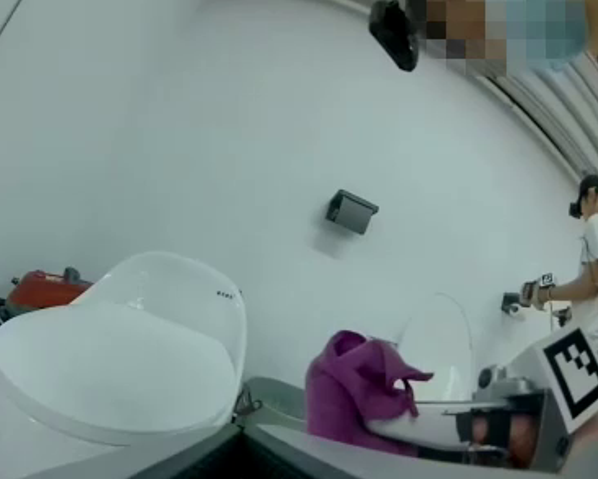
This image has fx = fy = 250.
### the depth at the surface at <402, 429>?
14.0 cm from the camera.

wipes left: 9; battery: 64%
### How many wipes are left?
There are 9 wipes left.

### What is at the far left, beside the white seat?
It is a red-orange object with dark parts, only partly in view.

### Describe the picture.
A gripper with a square black-and-white marker holds a purple cloth in a white-walled bathroom with a toilet, while a person works at the right.

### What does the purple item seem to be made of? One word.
Fabric

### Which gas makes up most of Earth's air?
Nitrogen

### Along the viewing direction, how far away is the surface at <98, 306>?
Close to 40.2 cm.

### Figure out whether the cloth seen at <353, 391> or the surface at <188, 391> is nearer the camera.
The cloth seen at <353, 391> is nearer.

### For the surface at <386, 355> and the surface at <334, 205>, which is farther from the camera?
The surface at <334, 205> sits farther back.

